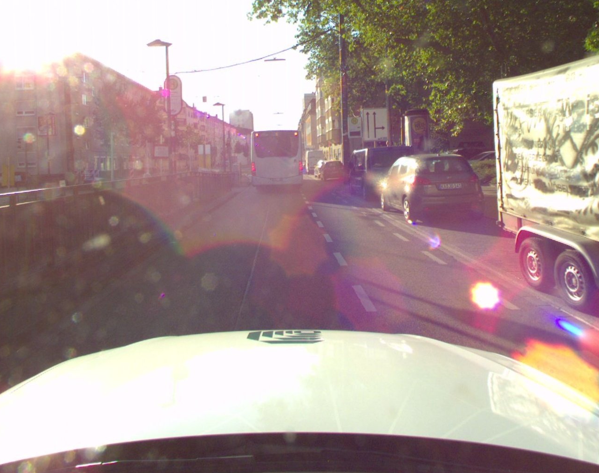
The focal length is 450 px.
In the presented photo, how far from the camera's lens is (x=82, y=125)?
50421 millimetres

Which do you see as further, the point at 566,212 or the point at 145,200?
the point at 145,200

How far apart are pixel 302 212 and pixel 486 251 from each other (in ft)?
23.3

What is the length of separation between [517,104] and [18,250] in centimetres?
602

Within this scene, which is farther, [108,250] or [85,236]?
[108,250]

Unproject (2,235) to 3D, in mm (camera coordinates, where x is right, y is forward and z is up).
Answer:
(-3046, 4531, 7)

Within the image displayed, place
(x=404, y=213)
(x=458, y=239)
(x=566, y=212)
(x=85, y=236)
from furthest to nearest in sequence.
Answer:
(x=404, y=213), (x=458, y=239), (x=85, y=236), (x=566, y=212)

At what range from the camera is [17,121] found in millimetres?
44717

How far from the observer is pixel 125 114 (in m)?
32.8

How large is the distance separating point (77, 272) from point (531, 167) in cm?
575

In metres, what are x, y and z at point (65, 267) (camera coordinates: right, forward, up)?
(-2.89, 5.57, -0.37)

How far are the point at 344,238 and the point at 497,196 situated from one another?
3.26 metres

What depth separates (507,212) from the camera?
6.29m

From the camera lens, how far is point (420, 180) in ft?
34.5

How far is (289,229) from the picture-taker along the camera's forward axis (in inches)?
405

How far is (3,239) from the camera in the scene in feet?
15.0

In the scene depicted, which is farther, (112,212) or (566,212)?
(112,212)

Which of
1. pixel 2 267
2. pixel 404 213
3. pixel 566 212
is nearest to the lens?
pixel 2 267

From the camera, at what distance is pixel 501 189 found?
6.34 m

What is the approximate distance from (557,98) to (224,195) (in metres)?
15.8

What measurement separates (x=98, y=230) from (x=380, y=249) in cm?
458

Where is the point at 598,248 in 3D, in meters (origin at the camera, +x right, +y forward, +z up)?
(2.81, 4.50, -0.09)

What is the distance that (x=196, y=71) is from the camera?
26476 millimetres
